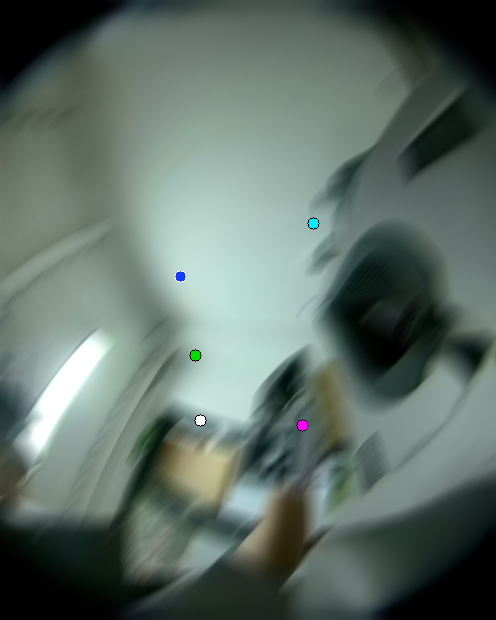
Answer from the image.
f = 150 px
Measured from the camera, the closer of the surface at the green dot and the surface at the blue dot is the surface at the blue dot.
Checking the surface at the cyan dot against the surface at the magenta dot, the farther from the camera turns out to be the surface at the cyan dot.
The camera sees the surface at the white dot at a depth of 5.0 ft.
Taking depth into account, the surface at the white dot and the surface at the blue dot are 5.7 ft apart.
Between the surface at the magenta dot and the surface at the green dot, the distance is 6.3 ft.
